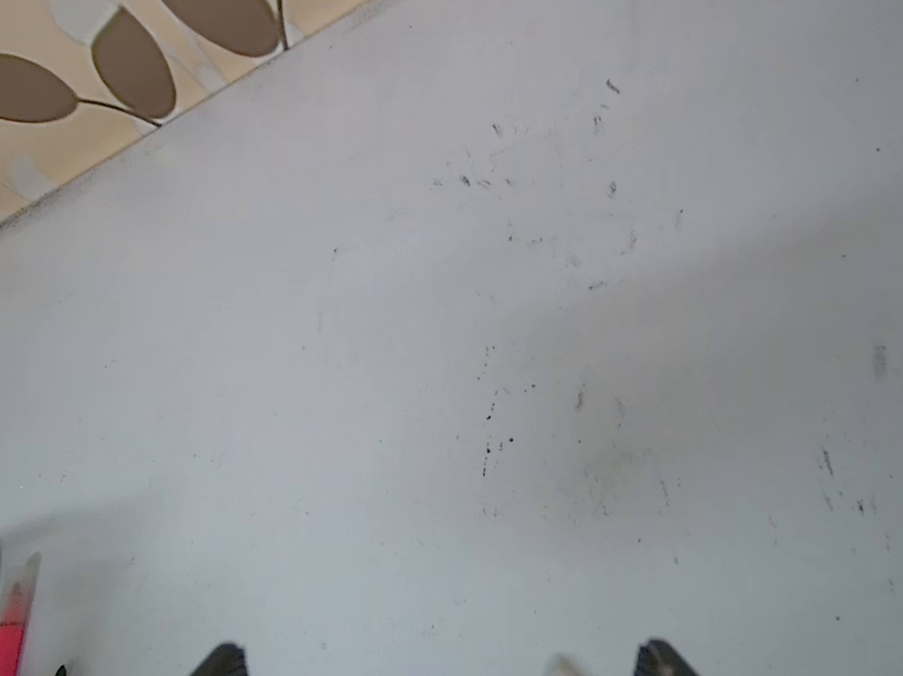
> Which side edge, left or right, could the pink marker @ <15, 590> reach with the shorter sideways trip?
left
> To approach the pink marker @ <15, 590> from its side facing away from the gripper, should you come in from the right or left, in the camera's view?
left
